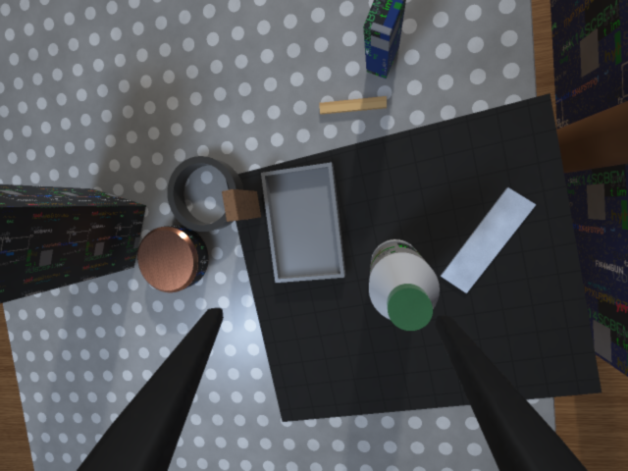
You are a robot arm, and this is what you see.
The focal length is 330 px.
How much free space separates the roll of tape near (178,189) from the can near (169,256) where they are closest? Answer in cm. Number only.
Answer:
0.6
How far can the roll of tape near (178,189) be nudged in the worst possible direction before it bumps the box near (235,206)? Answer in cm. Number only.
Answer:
0.4
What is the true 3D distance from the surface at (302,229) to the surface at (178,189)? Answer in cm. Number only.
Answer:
16.9
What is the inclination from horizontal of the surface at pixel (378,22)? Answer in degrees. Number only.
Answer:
0
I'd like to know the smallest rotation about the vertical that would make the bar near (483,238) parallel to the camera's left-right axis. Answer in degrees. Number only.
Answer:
57
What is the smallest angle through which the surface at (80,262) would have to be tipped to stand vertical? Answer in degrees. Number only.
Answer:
0
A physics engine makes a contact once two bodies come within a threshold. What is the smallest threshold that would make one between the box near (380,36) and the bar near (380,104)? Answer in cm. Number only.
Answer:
2.0
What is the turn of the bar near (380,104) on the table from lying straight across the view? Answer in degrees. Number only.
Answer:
3
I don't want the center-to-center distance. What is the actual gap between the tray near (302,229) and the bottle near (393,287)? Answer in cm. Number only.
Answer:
3.2
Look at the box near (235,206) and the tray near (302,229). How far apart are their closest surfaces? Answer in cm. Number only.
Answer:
1.3
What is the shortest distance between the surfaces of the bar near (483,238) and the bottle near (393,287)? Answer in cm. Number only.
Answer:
2.5
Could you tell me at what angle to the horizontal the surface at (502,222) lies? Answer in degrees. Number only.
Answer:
0
